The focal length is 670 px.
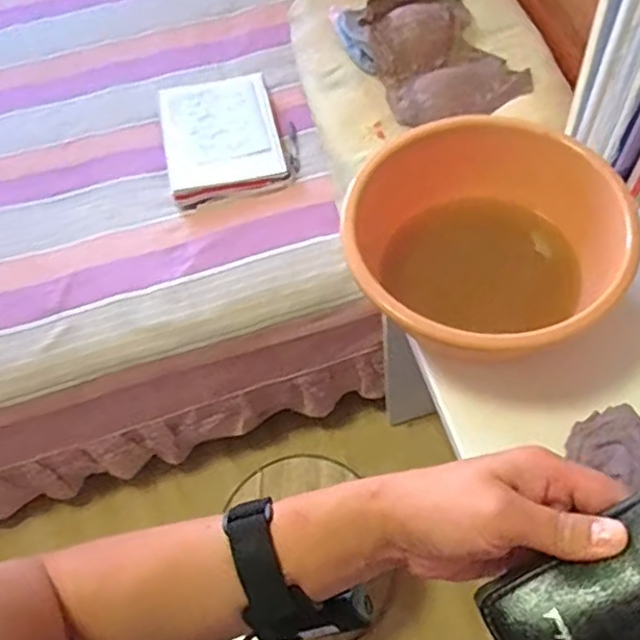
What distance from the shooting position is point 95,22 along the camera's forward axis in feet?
5.560

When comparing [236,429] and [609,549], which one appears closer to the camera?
[609,549]

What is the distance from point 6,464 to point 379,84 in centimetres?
99.0

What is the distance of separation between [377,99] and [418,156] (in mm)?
450

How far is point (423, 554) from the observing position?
0.332 metres

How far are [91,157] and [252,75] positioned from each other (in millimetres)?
373

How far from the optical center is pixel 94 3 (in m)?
1.731

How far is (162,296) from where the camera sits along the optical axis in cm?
121.9

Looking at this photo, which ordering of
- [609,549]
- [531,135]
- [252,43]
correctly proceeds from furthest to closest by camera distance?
[252,43]
[531,135]
[609,549]

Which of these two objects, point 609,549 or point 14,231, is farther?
point 14,231

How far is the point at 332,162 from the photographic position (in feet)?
4.285

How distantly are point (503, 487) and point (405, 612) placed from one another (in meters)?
1.103

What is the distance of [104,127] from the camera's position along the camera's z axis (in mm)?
1494

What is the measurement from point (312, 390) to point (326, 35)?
682 mm

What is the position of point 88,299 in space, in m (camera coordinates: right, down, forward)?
(-0.401, -0.031, 1.223)

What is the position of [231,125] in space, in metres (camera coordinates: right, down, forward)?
(-0.167, -0.374, 1.359)

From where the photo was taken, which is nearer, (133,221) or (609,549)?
(609,549)

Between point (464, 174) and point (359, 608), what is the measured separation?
589 mm

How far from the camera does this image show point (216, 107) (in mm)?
1387

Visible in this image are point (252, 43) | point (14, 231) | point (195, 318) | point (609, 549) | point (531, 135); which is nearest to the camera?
point (609, 549)

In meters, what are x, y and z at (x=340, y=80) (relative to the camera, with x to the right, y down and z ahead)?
(0.044, -0.439, 1.281)

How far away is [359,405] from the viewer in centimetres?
145.8

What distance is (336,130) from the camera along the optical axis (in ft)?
4.204
